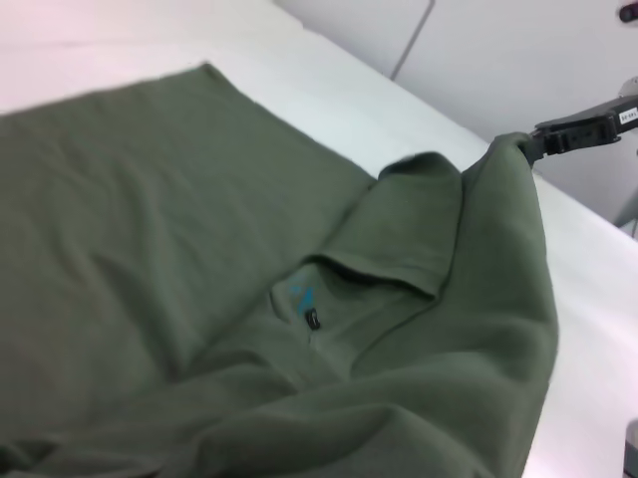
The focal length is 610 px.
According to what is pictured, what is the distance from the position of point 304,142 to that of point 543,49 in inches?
17.75

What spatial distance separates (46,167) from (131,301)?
5.00 inches

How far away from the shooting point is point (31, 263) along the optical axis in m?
0.332

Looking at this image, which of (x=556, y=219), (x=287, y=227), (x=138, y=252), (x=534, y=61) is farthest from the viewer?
(x=534, y=61)

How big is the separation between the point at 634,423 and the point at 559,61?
0.567 metres

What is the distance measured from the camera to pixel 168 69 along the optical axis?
0.610 meters

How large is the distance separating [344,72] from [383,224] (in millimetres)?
448

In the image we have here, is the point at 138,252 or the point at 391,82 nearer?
the point at 138,252

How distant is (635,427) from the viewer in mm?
455

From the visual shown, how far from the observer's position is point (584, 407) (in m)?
0.450

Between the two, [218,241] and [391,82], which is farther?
[391,82]

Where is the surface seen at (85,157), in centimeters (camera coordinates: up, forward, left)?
(6.0, 43.3, 16.1)

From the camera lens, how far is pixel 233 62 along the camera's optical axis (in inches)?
27.89

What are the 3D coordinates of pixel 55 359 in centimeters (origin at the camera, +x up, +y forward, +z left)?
(-5.5, 28.9, 12.1)

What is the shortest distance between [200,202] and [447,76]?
603 millimetres

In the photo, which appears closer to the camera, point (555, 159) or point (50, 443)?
point (50, 443)

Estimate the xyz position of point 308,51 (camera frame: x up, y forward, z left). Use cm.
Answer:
(27.3, 86.7, 0.6)

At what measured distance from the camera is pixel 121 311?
33.5cm

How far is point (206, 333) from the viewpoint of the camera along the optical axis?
0.350m

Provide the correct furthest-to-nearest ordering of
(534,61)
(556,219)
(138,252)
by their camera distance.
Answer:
1. (534,61)
2. (556,219)
3. (138,252)

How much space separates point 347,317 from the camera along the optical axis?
1.256 feet

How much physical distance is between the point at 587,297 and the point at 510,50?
0.429 meters

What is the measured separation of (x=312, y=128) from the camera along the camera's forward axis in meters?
0.655
